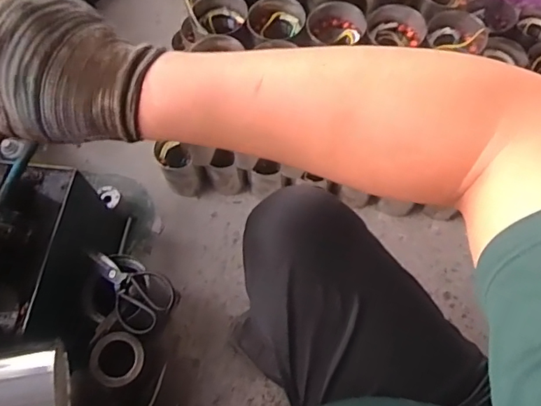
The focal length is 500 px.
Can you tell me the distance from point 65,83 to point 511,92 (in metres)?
0.27

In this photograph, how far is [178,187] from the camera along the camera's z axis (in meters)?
1.05

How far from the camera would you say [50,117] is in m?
0.33

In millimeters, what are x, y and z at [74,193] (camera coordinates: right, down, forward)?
(-328, -16, 838)

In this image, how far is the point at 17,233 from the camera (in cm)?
72.4

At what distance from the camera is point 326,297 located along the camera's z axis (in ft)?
1.66

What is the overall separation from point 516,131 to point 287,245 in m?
0.27

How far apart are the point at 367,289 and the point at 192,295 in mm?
568

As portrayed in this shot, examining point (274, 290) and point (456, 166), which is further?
point (274, 290)

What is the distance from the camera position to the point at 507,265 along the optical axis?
0.26 meters

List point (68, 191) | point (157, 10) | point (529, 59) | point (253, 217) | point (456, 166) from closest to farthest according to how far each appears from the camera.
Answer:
point (456, 166) → point (253, 217) → point (68, 191) → point (529, 59) → point (157, 10)

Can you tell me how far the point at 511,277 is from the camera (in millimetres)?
261

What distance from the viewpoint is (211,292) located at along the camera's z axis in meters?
1.01

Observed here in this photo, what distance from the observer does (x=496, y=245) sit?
0.27 m

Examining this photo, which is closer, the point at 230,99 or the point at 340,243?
the point at 230,99

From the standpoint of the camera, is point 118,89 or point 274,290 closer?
point 118,89

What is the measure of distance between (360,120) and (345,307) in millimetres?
254

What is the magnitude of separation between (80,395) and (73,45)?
2.487 ft

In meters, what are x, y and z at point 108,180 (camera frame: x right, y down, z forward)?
(-0.360, -0.050, 1.109)

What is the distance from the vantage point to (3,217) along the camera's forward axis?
706 mm

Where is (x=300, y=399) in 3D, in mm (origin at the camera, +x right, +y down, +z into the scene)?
(34, 219, 558)

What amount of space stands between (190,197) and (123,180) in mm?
160

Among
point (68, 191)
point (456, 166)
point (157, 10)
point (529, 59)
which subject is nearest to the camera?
point (456, 166)
